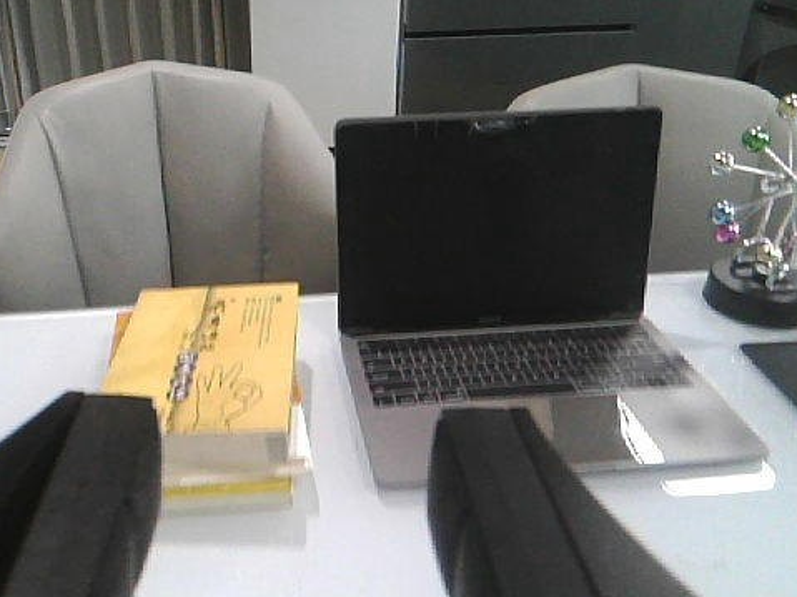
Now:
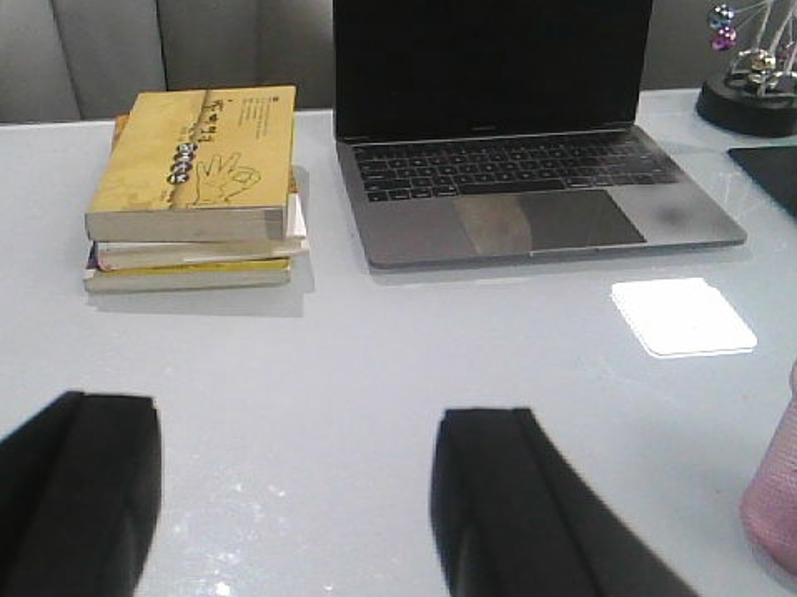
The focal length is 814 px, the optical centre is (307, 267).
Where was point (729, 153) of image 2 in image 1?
[742, 349]
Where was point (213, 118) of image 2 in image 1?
[215, 322]
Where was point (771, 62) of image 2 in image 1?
[777, 255]
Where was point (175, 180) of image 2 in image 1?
[174, 397]
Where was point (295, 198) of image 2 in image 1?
[297, 410]
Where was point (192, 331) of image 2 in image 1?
[188, 569]
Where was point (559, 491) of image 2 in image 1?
on the gripper
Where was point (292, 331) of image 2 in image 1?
[294, 569]
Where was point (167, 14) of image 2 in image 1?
[172, 189]
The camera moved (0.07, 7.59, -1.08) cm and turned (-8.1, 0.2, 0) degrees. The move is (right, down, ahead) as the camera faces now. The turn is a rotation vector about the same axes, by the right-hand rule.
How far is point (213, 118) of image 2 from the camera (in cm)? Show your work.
In image 1: (215, 322)
Lens distortion: small
With the camera's turn undone = (215, 322) rotated by (8.1, -0.2, 0) degrees = (212, 207)
Parallax in y = 207 − 118 = 89 px
Pixels from centre = 207 − 267 = -60 px
Depth = (focal length × move down − pixels from centre × move ahead) / parallax = (814 × 7.59 − (-60) × (-1.08)) / 89 = (6178.26 − 64.8) / 89 = 6113.46 / 89 = 68.7 cm
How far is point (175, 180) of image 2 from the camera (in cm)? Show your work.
In image 1: (174, 397)
Lens distortion: small
With the camera's turn undone = (174, 397) rotated by (8.1, -0.2, 0) degrees = (173, 281)
Parallax in y = 281 − 180 = 101 px
Pixels from centre = 281 − 267 = 14 px
Depth = (focal length × move down − pixels from centre × move ahead) / parallax = (814 × 7.59 − 14 × (-1.08)) / 101 = (6178.26 − (-15.12)) / 101 = 6193.38 / 101 = 61.3 cm
